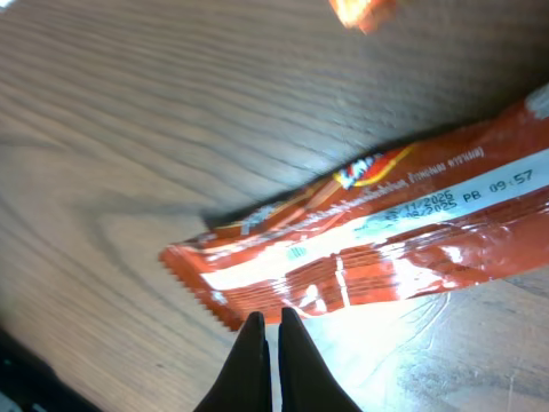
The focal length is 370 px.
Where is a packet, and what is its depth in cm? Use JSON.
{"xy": [462, 210], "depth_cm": 11.3}
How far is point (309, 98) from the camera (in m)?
0.136
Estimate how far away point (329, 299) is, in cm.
14.9
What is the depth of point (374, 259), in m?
0.132
